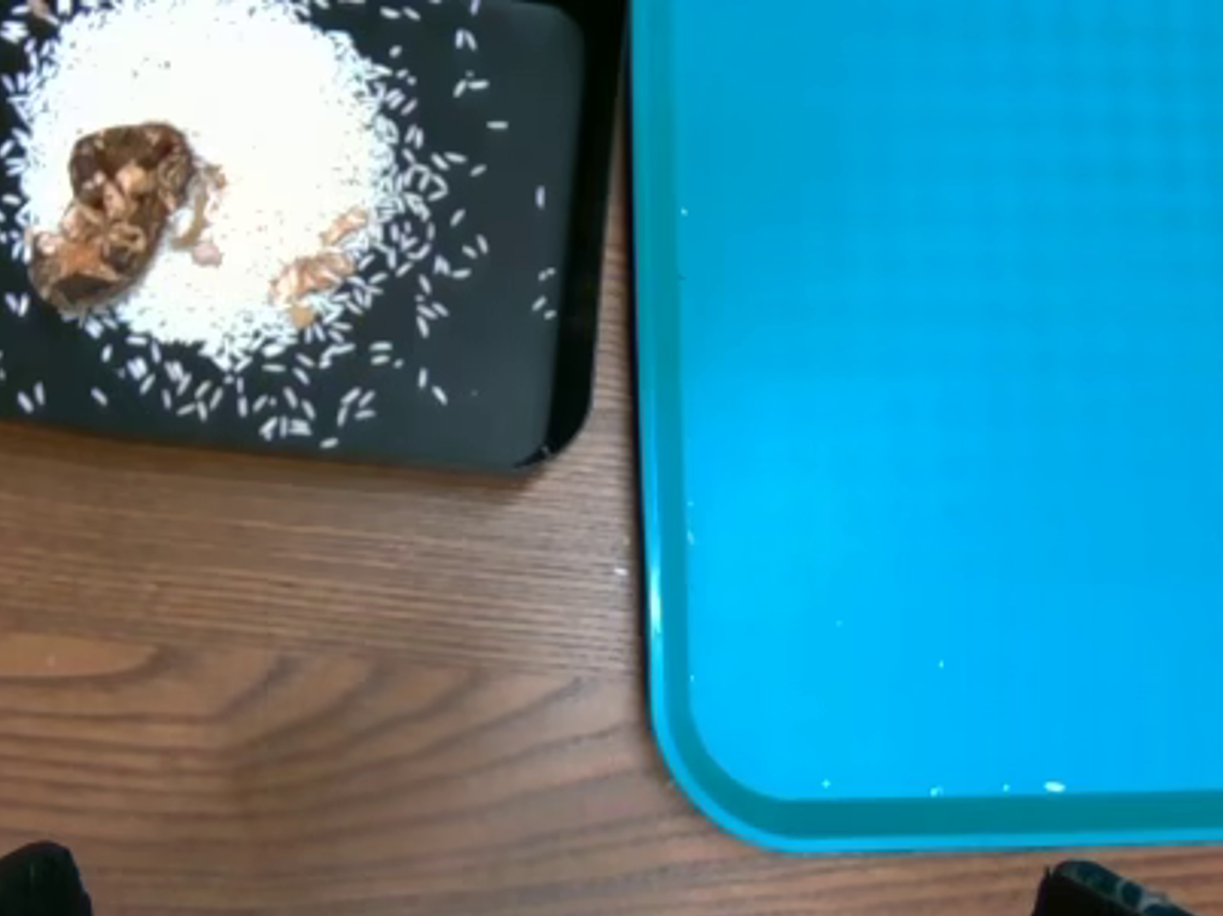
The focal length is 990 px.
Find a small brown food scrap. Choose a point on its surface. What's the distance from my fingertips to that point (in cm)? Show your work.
Where the fingertips would meet: at (554, 900), depth ≈ 9.5 cm
Small brown food scrap: at (129, 165), depth ≈ 29.9 cm
Ahead = object depth − fingertip depth = 29.9 − 9.5 = 20.4 cm
Right of the fingertips ≈ -13.1 cm
Down from the fingertips ≈ -15.1 cm
Straight-line distance = √(ahead² + right² + down²) = √(20.4² + (-13.1)² + (-15.1)²) = 28.6 cm
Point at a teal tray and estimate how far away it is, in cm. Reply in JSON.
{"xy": [1084, 467], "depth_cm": 34.2}
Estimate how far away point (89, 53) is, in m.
0.329
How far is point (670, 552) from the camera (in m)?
0.319
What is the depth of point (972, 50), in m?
0.355
